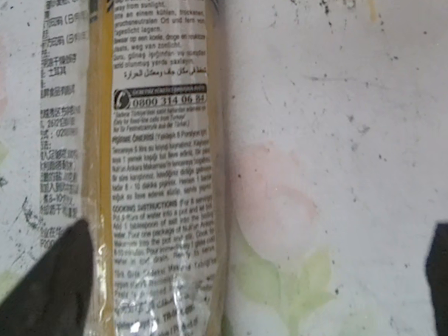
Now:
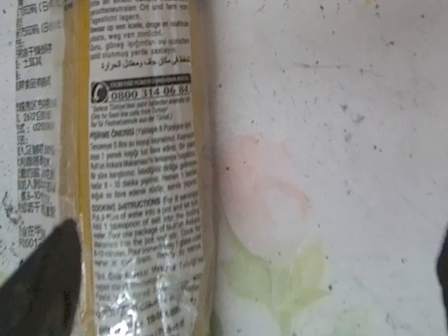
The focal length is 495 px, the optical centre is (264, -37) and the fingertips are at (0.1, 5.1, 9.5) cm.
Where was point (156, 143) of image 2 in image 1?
[174, 148]
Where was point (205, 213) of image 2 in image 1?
[218, 217]
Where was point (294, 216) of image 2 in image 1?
[302, 222]
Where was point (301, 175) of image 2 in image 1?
[309, 182]
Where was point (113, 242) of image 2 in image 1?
[132, 241]
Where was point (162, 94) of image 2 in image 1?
[180, 102]
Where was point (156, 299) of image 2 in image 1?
[171, 297]
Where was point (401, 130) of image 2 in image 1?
[405, 140]
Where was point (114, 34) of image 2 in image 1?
[136, 45]
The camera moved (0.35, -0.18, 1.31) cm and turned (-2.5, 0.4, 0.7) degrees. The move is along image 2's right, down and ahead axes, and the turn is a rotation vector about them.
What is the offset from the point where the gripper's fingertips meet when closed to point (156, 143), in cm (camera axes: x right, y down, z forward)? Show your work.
Same point in image 1: (174, 148)
Lens distortion: small
Corrected for the turn = (174, 148) rotated by (2.5, -0.4, -0.7) degrees = (174, 125)
Disparity in x = 174 - 156 = 18 px
Pixels from centre = 174 - 264 = -90 px
Depth = (focal length × move right - pixels from centre × move ahead) / disparity = (495 × 0.35 - (-90) × 1.31) / 18 = (173.25 - (-117.9)) / 18 = 291.15 / 18 = 16.2 cm
Right of the camera ≈ -3.5 cm
Down from the camera ≈ 5.5 cm
From the fingertips = (right, down, depth) - fingertips = (-3.5, 5.5, 16.2) - (0.1, 5.1, 9.5) = (-3.6, 0.4, 6.7) cm
If I closed now, would that point be between the fingertips? no
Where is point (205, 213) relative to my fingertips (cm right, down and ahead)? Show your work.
Same point in image 1: (218, 217)
Lens distortion: small
Corrected for the turn = (218, 217) rotated by (2.5, -0.4, -0.7) degrees = (218, 191)
Disparity in y = 191 - 213 = -22 px
Pixels from centre = 191 - (-37) = 228 px
Depth = (focal length × move down - pixels from centre × move ahead) / disparity = (495 × (-0.18) - 228 × 1.31) / (-22) = (-89.1 - 298.68) / (-22) = -387.78 / (-22) = 17.6 cm
Right of the camera ≈ -2.1 cm
Down from the camera ≈ 8.3 cm
From the fingertips = (right, down, depth) - fingertips = (-2.1, 8.3, 17.6) - (0.1, 5.1, 9.5) = (-2.2, 3.2, 8.1) cm
If I closed now, would that point be between the fingertips? no
